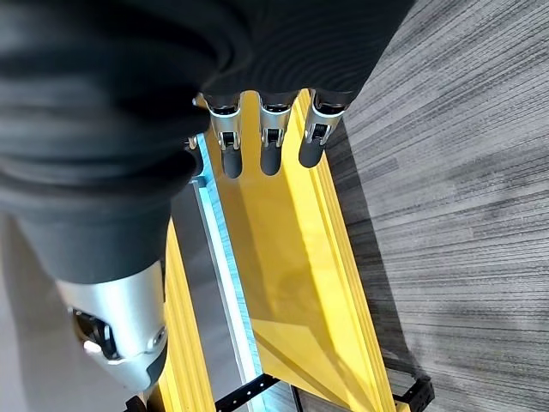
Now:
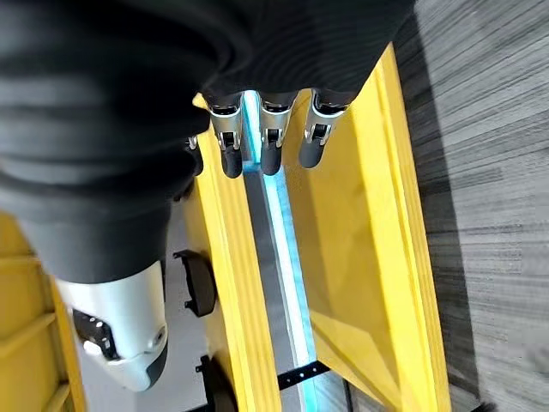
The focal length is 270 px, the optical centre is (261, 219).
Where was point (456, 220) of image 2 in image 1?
[368, 209]
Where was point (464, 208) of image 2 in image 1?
[373, 197]
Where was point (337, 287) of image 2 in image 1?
[275, 288]
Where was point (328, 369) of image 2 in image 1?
[275, 381]
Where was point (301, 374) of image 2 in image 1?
[248, 392]
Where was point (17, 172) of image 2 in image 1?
on the gripper
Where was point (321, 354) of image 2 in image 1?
[266, 366]
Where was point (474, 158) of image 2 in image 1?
[376, 153]
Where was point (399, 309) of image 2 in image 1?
[331, 294]
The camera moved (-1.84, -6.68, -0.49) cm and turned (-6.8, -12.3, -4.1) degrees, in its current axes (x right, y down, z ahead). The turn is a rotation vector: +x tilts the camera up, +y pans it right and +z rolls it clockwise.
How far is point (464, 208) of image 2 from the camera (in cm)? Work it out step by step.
Match in image 1: (373, 197)
Lens distortion: small
Without the rotation = (373, 197) rotated by (6.8, 12.3, 4.1) degrees = (454, 171)
Disparity in y = 171 - 208 = -37 px
Pixels from centre = 171 - 219 = -48 px
Depth = (focal length * move down - pixels from centre * move ahead) / disparity = (270 * (-6.68) - (-48) * (-0.49)) / (-37) = (-1803.6 - 23.52) / (-37) = -1827.12 / (-37) = 49.4 cm
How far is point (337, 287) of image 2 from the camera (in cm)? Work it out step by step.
Match in image 1: (275, 288)
Lens distortion: small
Without the rotation = (275, 288) rotated by (6.8, 12.3, 4.1) degrees = (330, 259)
Disparity in y = 259 - 287 = -28 px
Pixels from centre = 259 - 219 = 40 px
Depth = (focal length * move down - pixels from centre * move ahead) / disparity = (270 * (-6.68) - 40 * (-0.49)) / (-28) = (-1803.6 - (-19.6)) / (-28) = -1784 / (-28) = 63.7 cm
